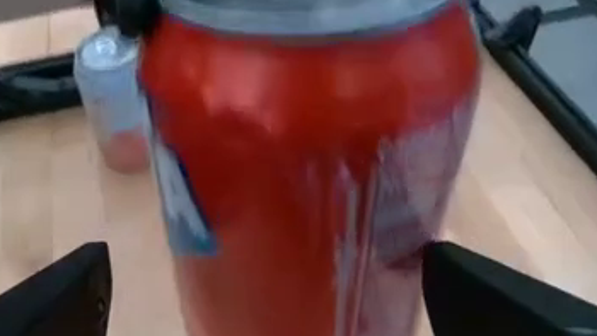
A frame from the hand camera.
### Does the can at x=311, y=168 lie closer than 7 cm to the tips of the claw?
yes

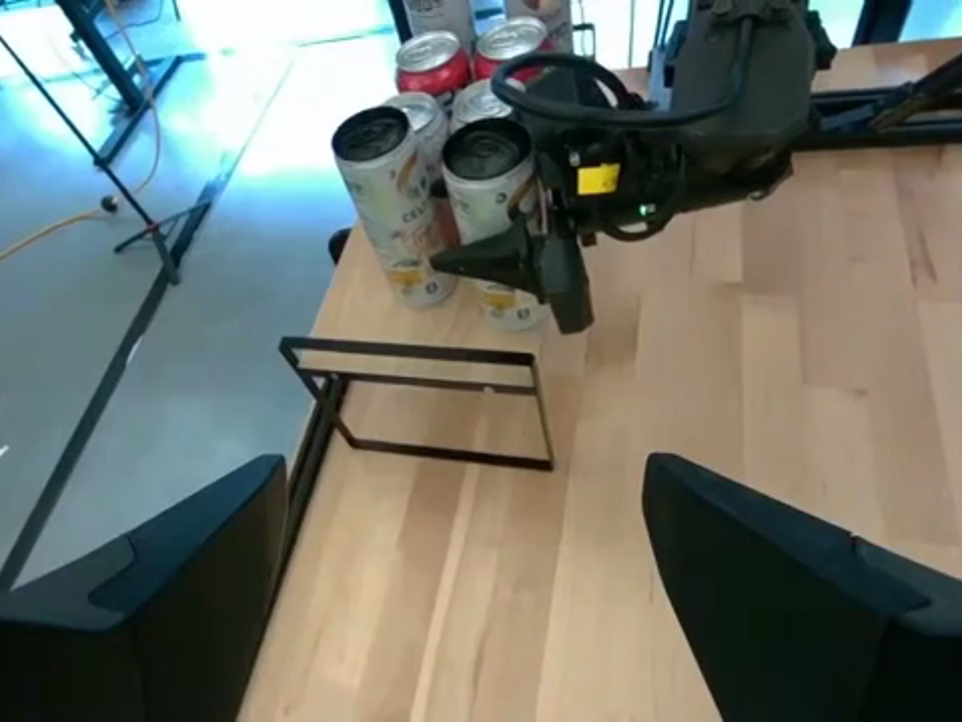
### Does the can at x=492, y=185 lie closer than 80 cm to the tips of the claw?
yes

